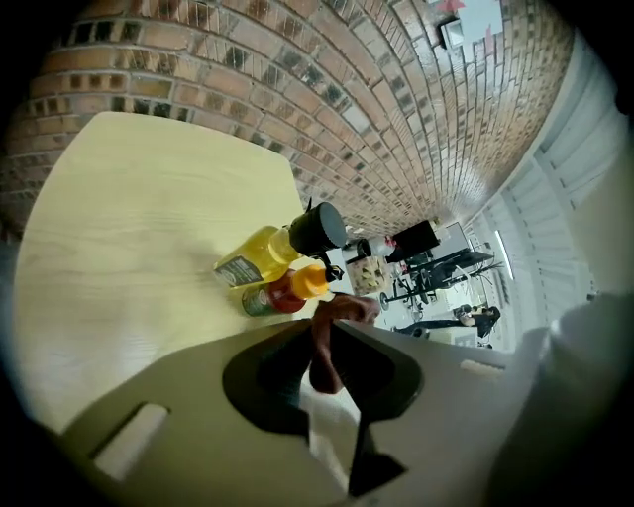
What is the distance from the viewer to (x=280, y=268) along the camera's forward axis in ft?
0.440

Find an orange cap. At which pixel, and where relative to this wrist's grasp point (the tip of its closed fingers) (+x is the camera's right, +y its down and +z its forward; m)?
(310, 281), offset (-0.015, -0.023, 0.023)

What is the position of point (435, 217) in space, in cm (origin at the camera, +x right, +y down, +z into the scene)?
(181.2, -47.2, 196.0)

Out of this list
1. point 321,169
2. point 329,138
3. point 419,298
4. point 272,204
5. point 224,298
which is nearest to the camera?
point 224,298

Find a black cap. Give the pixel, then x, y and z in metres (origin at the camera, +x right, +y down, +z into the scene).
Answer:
(319, 229), at (0.000, -0.011, 0.089)

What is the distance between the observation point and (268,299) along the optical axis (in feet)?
0.534

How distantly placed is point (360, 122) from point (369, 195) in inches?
21.05

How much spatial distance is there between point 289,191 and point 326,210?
14.49 inches

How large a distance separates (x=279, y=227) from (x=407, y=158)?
74.9 cm

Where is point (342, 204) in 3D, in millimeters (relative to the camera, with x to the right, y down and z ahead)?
(150, -277, 929)

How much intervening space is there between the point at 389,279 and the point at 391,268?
25.9cm

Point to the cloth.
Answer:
[327,352]

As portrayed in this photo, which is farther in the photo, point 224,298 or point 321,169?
point 321,169

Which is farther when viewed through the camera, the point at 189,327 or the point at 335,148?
the point at 335,148

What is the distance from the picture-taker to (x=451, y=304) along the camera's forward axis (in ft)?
7.946

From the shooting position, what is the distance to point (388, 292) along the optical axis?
89.41 inches

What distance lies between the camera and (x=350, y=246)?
1812 millimetres

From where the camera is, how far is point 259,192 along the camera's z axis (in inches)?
13.32

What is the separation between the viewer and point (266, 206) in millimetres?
340

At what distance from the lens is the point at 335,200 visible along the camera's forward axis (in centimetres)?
86.7
